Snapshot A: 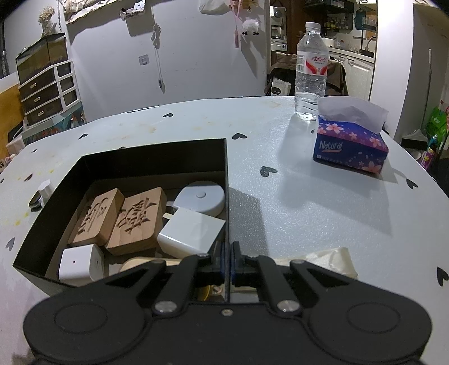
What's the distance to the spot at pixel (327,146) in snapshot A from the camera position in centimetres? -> 27.4 centimeters.
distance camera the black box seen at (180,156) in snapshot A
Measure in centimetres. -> 23.4 centimeters.
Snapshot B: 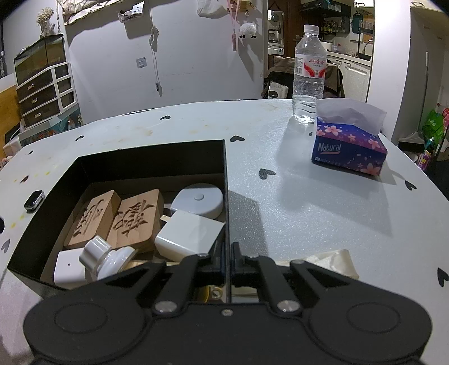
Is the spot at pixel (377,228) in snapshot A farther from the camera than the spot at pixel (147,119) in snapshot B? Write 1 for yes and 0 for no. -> 0
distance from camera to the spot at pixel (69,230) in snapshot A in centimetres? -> 19.2 centimeters.
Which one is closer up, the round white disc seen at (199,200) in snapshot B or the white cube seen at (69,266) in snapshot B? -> The white cube.
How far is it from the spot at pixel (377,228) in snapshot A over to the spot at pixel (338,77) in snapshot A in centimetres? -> 105.0 centimeters.
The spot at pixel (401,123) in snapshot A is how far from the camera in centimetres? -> 110.8 centimeters.
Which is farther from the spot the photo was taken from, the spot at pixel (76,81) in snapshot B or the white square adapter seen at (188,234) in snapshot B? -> The spot at pixel (76,81) in snapshot B.
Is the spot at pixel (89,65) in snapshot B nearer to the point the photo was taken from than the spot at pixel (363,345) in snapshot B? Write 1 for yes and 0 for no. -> 0
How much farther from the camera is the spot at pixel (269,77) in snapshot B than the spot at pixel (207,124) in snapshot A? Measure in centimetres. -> 56.1 centimeters.
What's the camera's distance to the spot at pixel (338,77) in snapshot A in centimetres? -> 88.6 centimeters.
